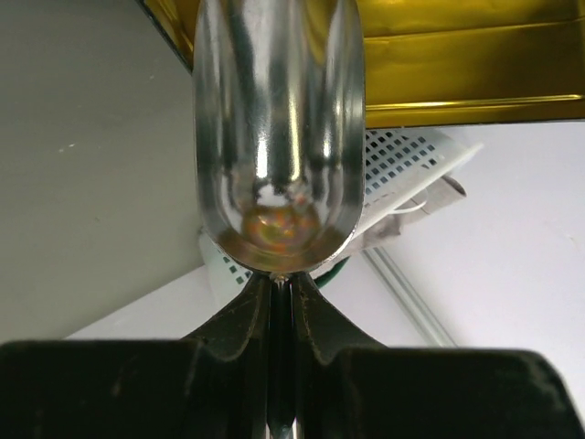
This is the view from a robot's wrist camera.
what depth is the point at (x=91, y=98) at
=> Roughly 16.1 cm
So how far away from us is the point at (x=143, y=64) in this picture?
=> Roughly 16.3 cm
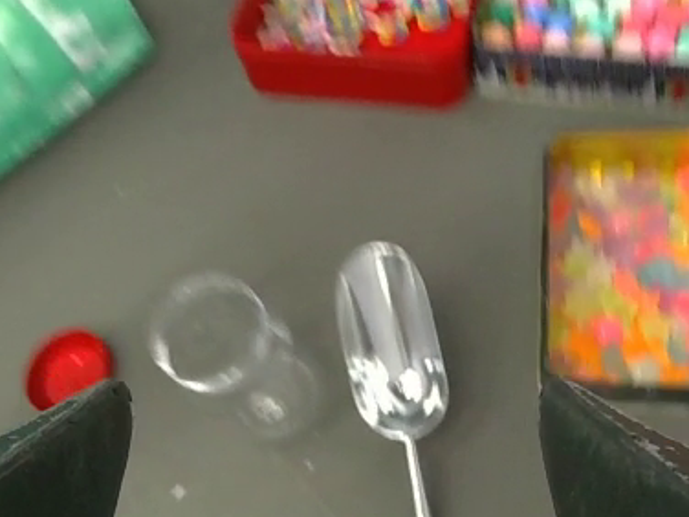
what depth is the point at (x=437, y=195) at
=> Roughly 53.3 cm
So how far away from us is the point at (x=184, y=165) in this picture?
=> Roughly 59.0 cm
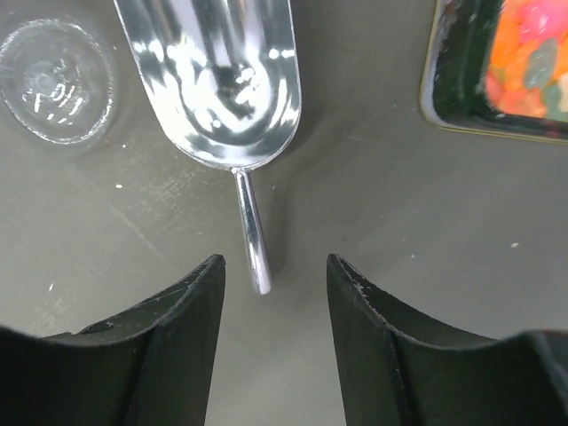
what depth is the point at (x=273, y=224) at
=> Roughly 18.0 cm
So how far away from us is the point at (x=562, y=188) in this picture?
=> Roughly 17.0 cm
